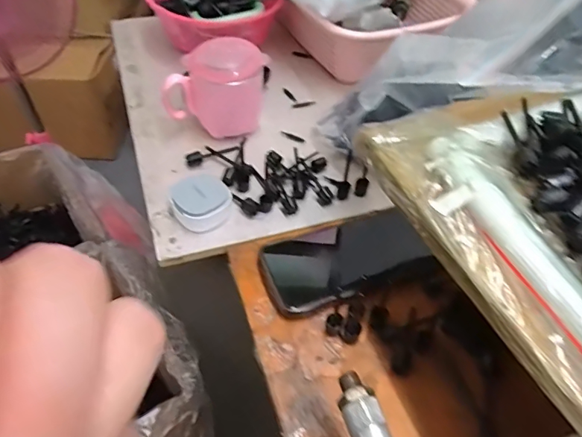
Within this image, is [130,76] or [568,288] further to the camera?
[130,76]

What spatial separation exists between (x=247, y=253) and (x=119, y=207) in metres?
0.690

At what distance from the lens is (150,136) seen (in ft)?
1.814

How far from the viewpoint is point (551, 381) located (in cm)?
22.7

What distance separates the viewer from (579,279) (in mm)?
252

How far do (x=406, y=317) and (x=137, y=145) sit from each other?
0.359m

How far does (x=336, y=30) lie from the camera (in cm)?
57.2

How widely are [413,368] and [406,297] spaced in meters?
0.066

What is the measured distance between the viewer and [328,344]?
381 mm

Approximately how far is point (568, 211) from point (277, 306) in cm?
23.3

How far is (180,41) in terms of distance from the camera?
0.635 m

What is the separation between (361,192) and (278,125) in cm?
14.4

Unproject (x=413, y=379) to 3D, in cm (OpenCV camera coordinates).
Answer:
(9.5, 12.4, 35.9)

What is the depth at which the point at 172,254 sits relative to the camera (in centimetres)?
43.9

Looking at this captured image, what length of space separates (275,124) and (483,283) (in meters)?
0.369

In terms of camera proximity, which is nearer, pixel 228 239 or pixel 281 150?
pixel 228 239

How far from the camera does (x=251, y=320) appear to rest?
0.394m

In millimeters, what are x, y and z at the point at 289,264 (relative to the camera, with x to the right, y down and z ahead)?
(-1, 45, 455)

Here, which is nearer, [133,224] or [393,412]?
[393,412]

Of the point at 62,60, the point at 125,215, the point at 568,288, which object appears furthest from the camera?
the point at 62,60

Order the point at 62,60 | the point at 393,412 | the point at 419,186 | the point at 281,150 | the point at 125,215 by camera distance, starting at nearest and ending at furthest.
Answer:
the point at 419,186 < the point at 393,412 < the point at 281,150 < the point at 125,215 < the point at 62,60

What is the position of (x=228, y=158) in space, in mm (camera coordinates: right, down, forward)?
(-73, -70, 540)

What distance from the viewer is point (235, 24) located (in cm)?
60.7
